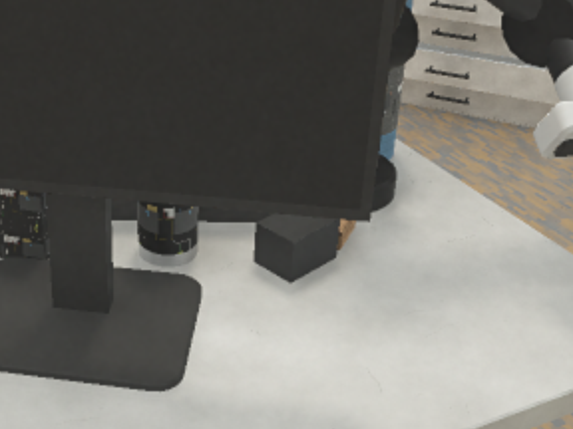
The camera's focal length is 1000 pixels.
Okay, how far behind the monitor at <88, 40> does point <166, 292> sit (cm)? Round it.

19 cm more distance.

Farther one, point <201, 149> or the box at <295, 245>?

My answer is the box at <295, 245>.

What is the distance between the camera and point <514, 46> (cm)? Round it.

Depth: 106 cm.

